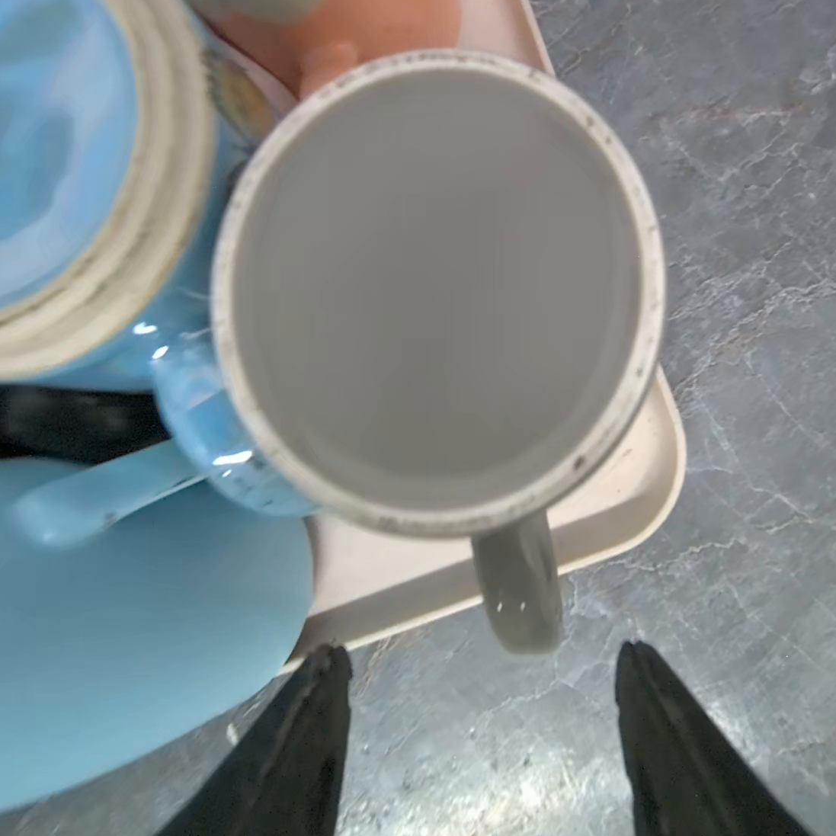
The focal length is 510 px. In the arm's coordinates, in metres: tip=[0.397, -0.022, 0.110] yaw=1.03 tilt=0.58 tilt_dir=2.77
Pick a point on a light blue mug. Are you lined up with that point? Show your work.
Light blue mug: pixel (34, 131)
Where the gripper would land: (505, 548)
Error right in the picture: about -0.075 m
Error up in the picture: about 0.089 m
Picture right, in the arm's axes = (cos(yaw), sin(yaw)) = (cos(1.03), sin(1.03)) = (0.515, 0.857)
Picture up, in the arm's axes = (-sin(yaw), cos(yaw)) = (-0.857, 0.515)
Move = error right * picture right + error up * picture up = -0.075 * (0.515, 0.857) + 0.089 * (-0.857, 0.515) = (-0.115, -0.018) m
Target = tip + move = (0.397, -0.022) + (-0.115, -0.018) = (0.282, -0.040) m
Length of the move = sqrt((-0.115)^2 + (-0.018)^2) = 0.116 m
Lined up (within 0.02 m)? 0.116 >= 0.02, so no
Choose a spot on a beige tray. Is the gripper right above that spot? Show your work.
Beige tray: pixel (389, 582)
Where the gripper would land: (505, 548)
Error right in the picture: about -0.044 m
Error up in the picture: about -0.012 m
Picture right, in the arm's axes = (cos(yaw), sin(yaw)) = (cos(1.03), sin(1.03)) = (0.515, 0.857)
Picture up, in the arm's axes = (-sin(yaw), cos(yaw)) = (-0.857, 0.515)
Move = error right * picture right + error up * picture up = -0.044 * (0.515, 0.857) + (-0.012) * (-0.857, 0.515) = (-0.012, -0.044) m
Target = tip + move = (0.397, -0.022) + (-0.012, -0.044) = (0.385, -0.066) m
Length of the move = sqrt((-0.012)^2 + (-0.044)^2) = 0.046 m
Lined up (within 0.02 m)? 0.046 >= 0.02, so no
